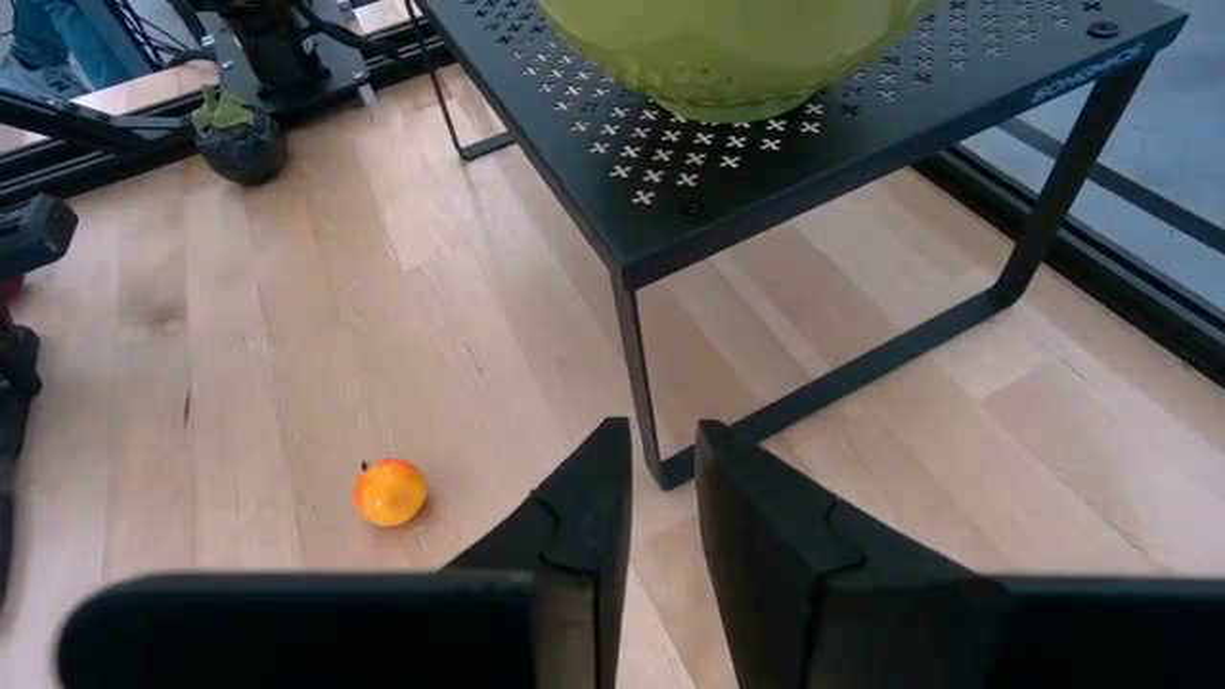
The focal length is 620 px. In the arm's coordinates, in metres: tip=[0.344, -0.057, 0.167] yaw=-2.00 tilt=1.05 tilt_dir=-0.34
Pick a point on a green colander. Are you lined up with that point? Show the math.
Green colander: pixel (730, 58)
Spot straight below the gripper: (699, 670)
Gap right in the picture ≈ 0.022 m
Gap up in the picture ≈ 0.103 m
Picture right, in the arm's axes = (cos(yaw), sin(yaw)) = (cos(-2.00), sin(-2.00)) = (-0.416, -0.909)
Picture up, in the arm's axes = (-sin(yaw), cos(yaw)) = (0.909, -0.416)
Move = gap right * picture right + gap up * picture up = 0.022 * (-0.416, -0.909) + 0.103 * (0.909, -0.416) = (0.084, -0.063) m
Goal = tip + move = (0.344, -0.057) + (0.084, -0.063) = (0.428, -0.120) m
Distance to move = sqrt(0.084^2 + (-0.063)^2) = 0.105 m
Lined up (within 0.02 m)? 0.105 >= 0.02, so no
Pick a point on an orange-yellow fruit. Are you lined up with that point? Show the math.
Orange-yellow fruit: pixel (389, 490)
Spot straight below the gripper: (699, 670)
Gap right in the picture ≈ -0.135 m
Gap up in the picture ≈ 0.072 m
Picture right, in the arm's axes = (cos(yaw), sin(yaw)) = (cos(-2.00), sin(-2.00)) = (-0.416, -0.909)
Picture up, in the arm's axes = (-sin(yaw), cos(yaw)) = (0.909, -0.416)
Move = gap right * picture right + gap up * picture up = -0.135 * (-0.416, -0.909) + 0.072 * (0.909, -0.416) = (0.122, 0.093) m
Goal = tip + move = (0.344, -0.057) + (0.122, 0.093) = (0.466, 0.036) m
Distance to move = sqrt(0.122^2 + 0.093^2) = 0.153 m
Lined up (within 0.02 m)? 0.153 >= 0.02, so no
